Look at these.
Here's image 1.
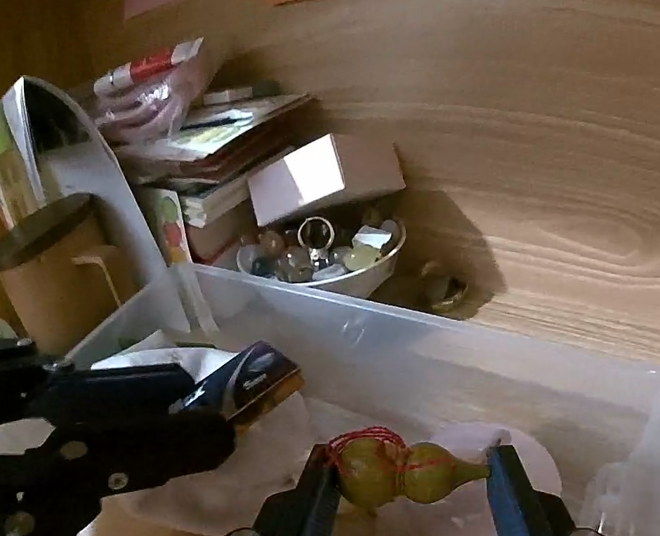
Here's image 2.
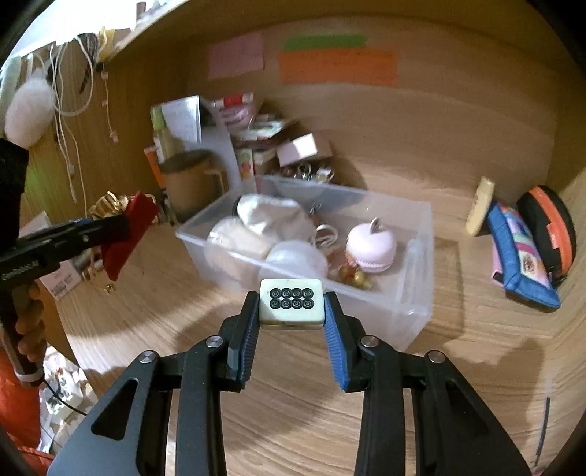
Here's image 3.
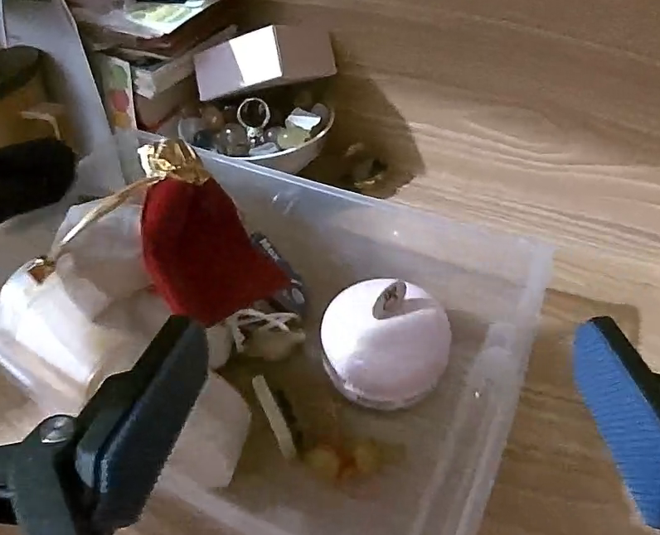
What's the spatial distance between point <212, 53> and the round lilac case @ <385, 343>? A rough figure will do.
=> 22cm.
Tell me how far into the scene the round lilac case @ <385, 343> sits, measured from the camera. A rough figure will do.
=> 22cm.
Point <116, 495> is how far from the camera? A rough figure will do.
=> 7cm.
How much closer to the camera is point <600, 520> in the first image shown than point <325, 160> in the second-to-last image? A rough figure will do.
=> 26cm.
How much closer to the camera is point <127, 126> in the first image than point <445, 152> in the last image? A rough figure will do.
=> 9cm.
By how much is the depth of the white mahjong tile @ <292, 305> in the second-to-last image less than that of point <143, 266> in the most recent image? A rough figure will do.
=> 9cm.
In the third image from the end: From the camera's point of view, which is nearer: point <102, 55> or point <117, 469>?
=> Point <117, 469>.
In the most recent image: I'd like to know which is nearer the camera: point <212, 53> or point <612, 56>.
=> Point <612, 56>.
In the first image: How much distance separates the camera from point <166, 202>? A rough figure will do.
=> 26cm.
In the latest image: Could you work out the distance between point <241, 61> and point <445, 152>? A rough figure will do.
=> 16cm.
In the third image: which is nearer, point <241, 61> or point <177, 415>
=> Point <177, 415>.
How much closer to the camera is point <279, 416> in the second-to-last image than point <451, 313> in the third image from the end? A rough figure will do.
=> 13cm.
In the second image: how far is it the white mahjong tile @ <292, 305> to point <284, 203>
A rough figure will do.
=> 14cm.
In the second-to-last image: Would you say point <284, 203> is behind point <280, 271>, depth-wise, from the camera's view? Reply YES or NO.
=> YES.
